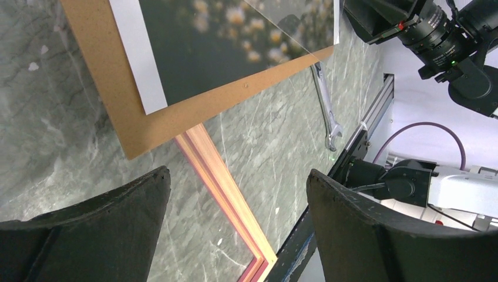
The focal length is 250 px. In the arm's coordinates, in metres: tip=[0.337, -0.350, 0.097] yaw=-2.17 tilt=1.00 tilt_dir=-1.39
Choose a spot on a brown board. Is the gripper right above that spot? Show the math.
Brown board: at (144, 131)
Where the gripper would land: (164, 146)
Offset right in the picture ≈ -0.028 m
Offset up in the picture ≈ 0.020 m
Picture right, in the arm's axes = (cos(yaw), sin(yaw)) = (cos(-2.17), sin(-2.17)) = (-0.564, -0.826)
Picture up, in the arm's axes = (-sin(yaw), cos(yaw)) = (0.826, -0.564)
Move = offset right × picture right + offset up × picture up = -0.028 × (-0.564, -0.826) + 0.020 × (0.826, -0.564) = (0.032, 0.012) m
Target = tip + move = (0.337, -0.350) + (0.032, 0.012) = (0.369, -0.338) m
Length of the move = √(0.032² + 0.012²) = 0.034 m
Lined up (within 0.02 m)? 0.034 ≥ 0.02, so no
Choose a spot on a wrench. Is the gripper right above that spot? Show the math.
Wrench: at (332, 126)
Where the gripper would land: (164, 146)
Offset right in the picture ≈ 0.298 m
Offset up in the picture ≈ -0.024 m (as if seen from straight overhead; perspective puts the point's pixel above the landing spot)
Picture right, in the arm's axes = (cos(yaw), sin(yaw)) = (cos(-2.17), sin(-2.17)) = (-0.564, -0.826)
Picture up, in the arm's axes = (-sin(yaw), cos(yaw)) = (0.826, -0.564)
Move = offset right × picture right + offset up × picture up = 0.298 × (-0.564, -0.826) + (-0.024) × (0.826, -0.564) = (-0.188, -0.233) m
Target = tip + move = (0.337, -0.350) + (-0.188, -0.233) = (0.149, -0.583) m
Length of the move = √((-0.188)² + (-0.233)²) = 0.299 m
Lined up (within 0.02 m)? 0.299 ≥ 0.02, so no
